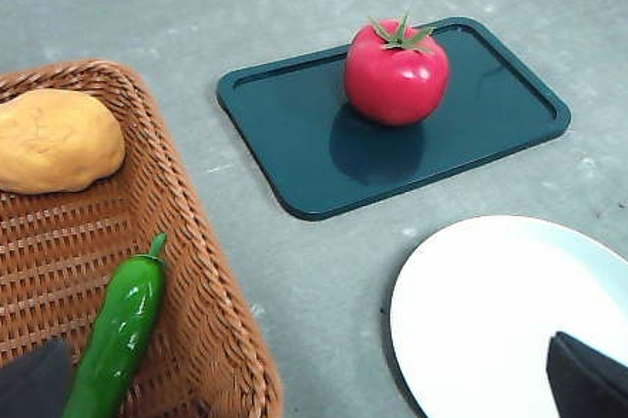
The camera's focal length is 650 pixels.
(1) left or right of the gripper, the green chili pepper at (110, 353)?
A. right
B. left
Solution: B
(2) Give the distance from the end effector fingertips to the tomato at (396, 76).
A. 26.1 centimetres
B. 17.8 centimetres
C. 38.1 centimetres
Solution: C
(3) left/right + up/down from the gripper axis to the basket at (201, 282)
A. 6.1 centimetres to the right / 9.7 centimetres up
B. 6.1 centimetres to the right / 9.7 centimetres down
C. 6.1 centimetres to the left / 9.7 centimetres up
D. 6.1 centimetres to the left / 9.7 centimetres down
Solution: D
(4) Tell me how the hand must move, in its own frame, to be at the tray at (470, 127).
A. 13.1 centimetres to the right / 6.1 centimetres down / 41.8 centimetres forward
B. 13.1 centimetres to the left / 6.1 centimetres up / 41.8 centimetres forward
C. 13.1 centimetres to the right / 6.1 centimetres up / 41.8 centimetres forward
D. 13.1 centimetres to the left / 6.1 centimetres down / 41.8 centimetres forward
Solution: A
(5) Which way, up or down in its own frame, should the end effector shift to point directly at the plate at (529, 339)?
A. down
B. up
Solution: A
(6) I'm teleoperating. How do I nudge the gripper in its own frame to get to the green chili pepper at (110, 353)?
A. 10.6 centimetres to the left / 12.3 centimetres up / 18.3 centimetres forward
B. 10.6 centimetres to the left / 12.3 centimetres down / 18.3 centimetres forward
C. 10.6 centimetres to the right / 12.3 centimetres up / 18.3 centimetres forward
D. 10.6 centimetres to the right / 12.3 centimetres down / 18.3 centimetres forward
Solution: B
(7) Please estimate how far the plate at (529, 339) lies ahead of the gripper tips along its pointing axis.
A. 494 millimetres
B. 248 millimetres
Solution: B
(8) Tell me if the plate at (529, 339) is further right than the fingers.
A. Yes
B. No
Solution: A
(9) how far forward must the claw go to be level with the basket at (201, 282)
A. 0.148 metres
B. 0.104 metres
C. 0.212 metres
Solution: C
